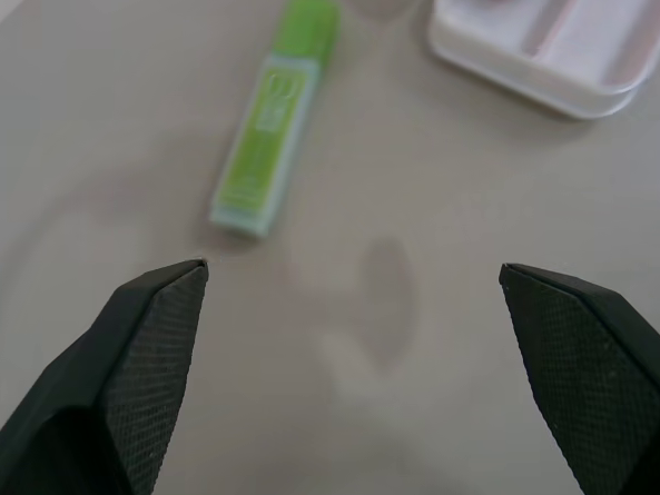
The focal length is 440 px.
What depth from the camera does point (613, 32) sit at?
0.566ft

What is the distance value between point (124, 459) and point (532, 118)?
0.182 m

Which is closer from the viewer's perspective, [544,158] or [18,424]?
[18,424]

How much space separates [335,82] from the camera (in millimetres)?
198

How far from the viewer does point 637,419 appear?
61 mm

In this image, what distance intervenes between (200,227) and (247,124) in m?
0.049

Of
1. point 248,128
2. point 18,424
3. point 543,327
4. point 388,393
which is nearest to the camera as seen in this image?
point 18,424

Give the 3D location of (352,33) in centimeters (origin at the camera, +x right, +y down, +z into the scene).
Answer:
(1.1, -10.1, 20.7)

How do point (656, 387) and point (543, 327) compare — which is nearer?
point (656, 387)

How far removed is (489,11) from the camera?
18.6cm

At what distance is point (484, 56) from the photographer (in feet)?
0.608

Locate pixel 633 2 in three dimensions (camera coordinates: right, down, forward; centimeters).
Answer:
(12.3, -9.9, 17.6)

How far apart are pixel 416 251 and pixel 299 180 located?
0.188ft

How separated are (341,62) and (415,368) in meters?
0.139

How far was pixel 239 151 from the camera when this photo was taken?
0.188 m

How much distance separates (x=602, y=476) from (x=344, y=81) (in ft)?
0.572

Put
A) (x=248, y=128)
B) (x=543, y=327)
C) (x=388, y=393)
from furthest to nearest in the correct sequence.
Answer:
(x=248, y=128)
(x=388, y=393)
(x=543, y=327)

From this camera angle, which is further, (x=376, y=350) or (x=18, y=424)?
(x=376, y=350)

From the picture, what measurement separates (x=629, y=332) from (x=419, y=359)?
93 mm

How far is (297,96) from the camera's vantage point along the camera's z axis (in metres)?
0.191

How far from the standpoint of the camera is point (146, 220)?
193 mm

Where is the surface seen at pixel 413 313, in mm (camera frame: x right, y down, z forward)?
(31, 24, 162)

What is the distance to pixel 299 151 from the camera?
190mm
